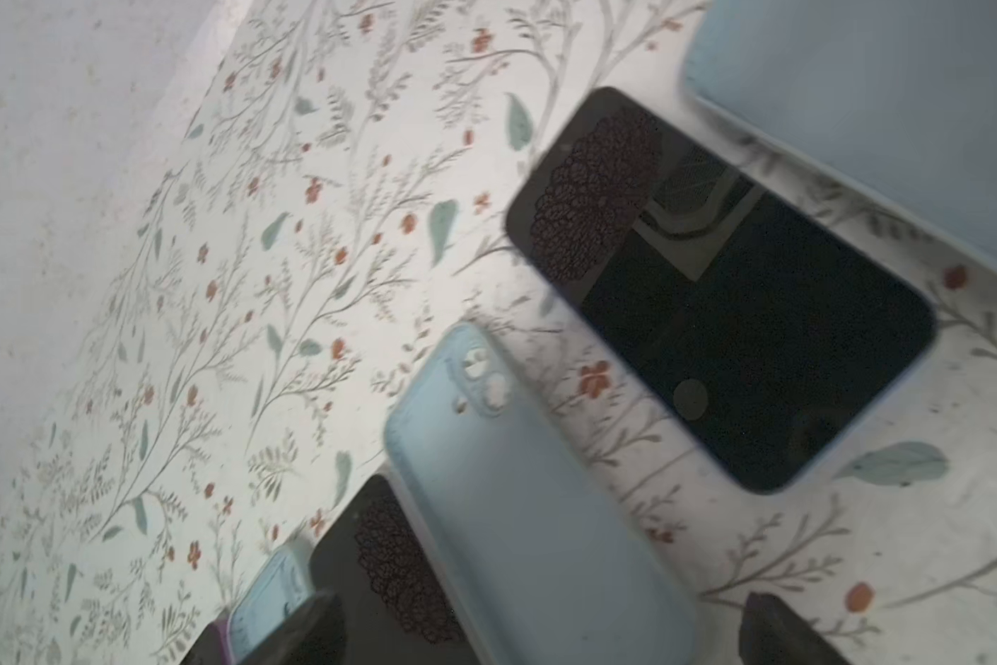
Prompt: length the phone at (763, 327) please
Response: Roughly 14.7 cm at its longest.

Prompt: Depth estimate for the pale blue case at (575, 610), please.
Response: Looks like 17.0 cm.

Prompt: Quick check: how far is the pale blue case at (575, 610) from the phone at (763, 327)?
Response: 11.2 cm

Prompt: distance from camera to the phone at (763, 327)?
Response: The phone at (763, 327) sits about 15.0 cm away.

